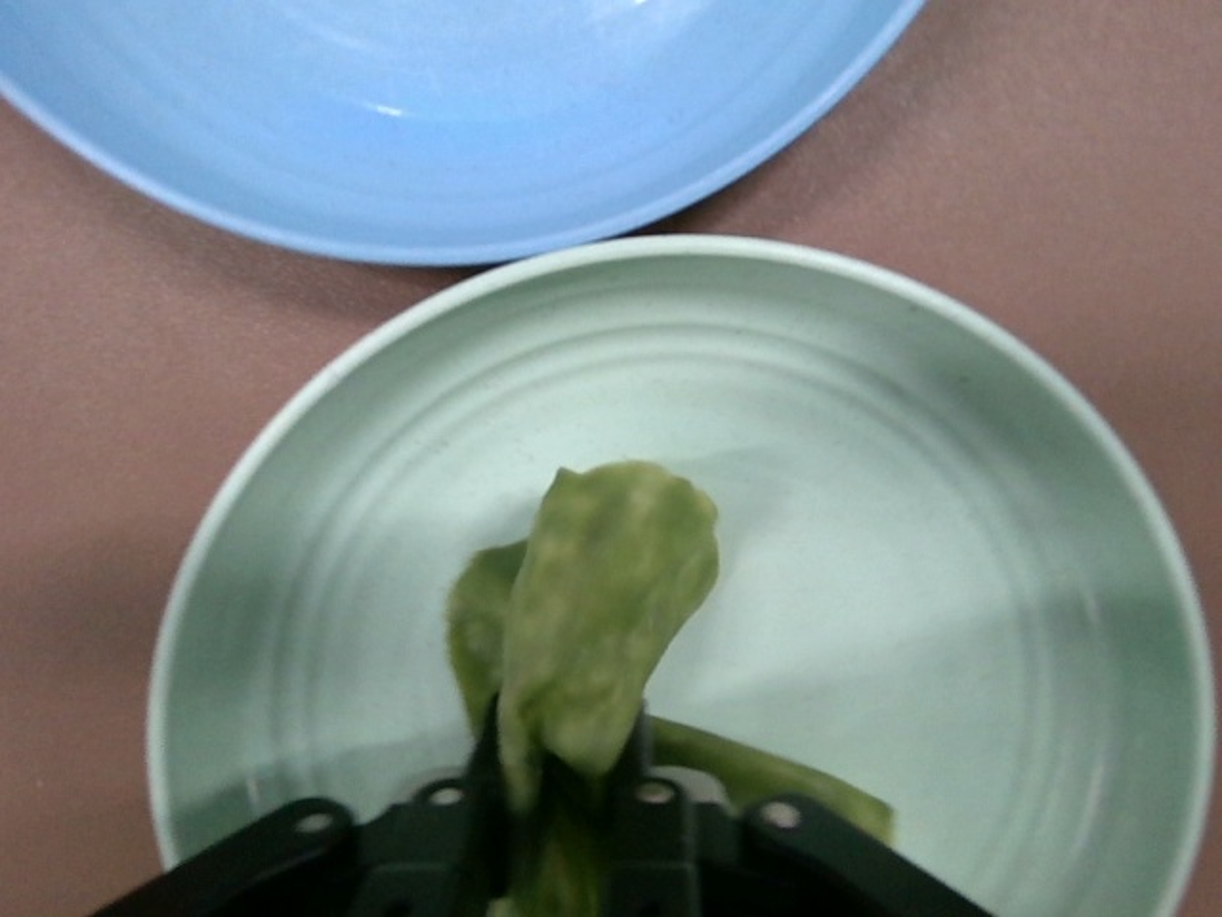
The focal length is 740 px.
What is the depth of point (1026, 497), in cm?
14.4
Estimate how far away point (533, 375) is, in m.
0.14
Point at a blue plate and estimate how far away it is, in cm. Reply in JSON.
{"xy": [401, 132], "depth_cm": 13.8}
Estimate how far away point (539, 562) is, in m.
0.13
